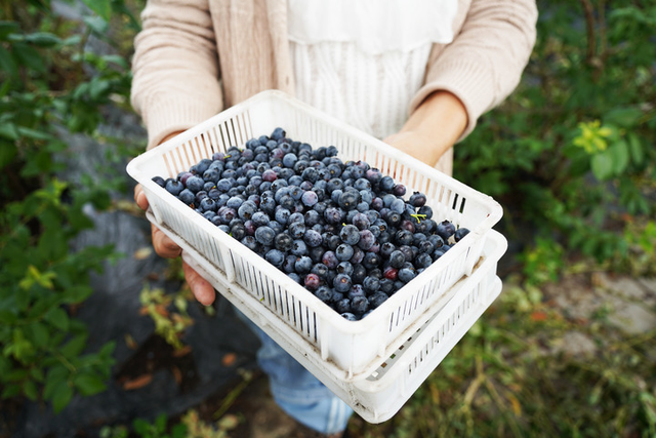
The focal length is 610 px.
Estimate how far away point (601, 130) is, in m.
0.769
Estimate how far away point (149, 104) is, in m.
0.690
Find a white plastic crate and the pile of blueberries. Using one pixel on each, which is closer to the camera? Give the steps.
White plastic crate: at (275, 284), depth ≈ 50.7 cm
Pile of blueberries: at (319, 220), depth ≈ 56.0 cm
Compare the depths: 50.7 < 56.0
Closer to the camera: white plastic crate
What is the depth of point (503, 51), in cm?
72.3
